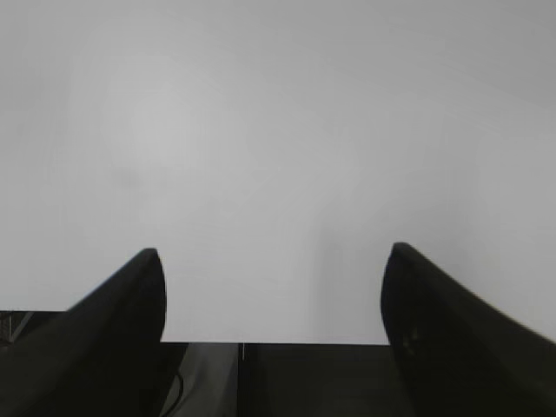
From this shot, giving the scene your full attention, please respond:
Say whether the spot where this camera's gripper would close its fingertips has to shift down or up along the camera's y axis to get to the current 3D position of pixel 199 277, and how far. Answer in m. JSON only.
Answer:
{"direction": "down", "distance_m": 0.045}

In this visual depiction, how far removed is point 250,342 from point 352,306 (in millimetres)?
91

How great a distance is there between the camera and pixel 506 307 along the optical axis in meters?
0.36

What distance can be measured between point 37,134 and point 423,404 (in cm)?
34.1

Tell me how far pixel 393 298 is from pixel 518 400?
0.170 ft

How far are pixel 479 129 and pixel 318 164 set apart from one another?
13.2 cm

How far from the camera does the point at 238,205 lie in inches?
13.65

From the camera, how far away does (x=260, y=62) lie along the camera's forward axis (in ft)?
1.10

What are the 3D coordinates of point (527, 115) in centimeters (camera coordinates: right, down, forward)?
(19.8, -6.2, 34.4)

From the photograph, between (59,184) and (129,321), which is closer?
(129,321)

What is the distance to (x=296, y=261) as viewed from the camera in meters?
0.35

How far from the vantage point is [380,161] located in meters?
0.34

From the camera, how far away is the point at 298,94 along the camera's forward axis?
340 millimetres

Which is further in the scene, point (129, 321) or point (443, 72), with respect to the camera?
point (443, 72)

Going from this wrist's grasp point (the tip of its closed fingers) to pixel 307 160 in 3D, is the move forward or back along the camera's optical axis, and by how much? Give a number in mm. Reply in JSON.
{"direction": "forward", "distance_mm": 223}

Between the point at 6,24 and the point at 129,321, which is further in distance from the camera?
the point at 6,24

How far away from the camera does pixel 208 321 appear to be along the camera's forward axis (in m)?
0.35

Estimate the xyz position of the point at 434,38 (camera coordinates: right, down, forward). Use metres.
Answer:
(0.122, -0.121, 0.337)

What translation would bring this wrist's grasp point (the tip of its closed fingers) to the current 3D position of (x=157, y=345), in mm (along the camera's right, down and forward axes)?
(-31, 15, -7)

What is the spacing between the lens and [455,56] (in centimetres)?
33.9

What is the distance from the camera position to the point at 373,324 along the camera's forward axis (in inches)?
14.06

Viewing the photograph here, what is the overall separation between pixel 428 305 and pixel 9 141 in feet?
1.16

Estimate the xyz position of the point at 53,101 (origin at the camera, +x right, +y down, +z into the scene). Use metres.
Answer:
(-0.178, -0.072, 0.337)

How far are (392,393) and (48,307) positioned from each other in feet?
0.97

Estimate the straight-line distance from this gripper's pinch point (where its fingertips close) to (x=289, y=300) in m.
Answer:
0.24
